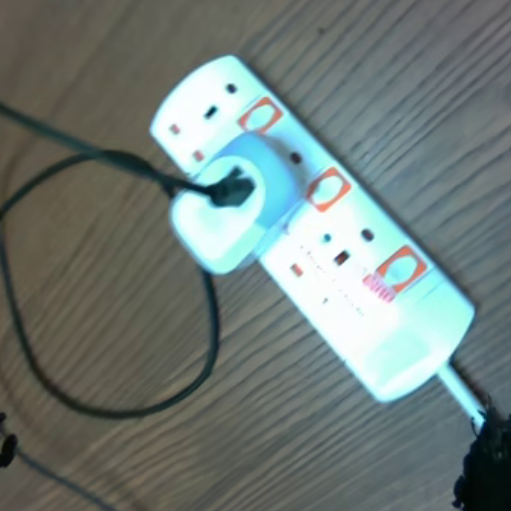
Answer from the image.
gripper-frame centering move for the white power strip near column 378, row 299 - 7 cm to the right, 5 cm down
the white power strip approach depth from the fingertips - 14 cm
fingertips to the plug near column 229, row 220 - 16 cm
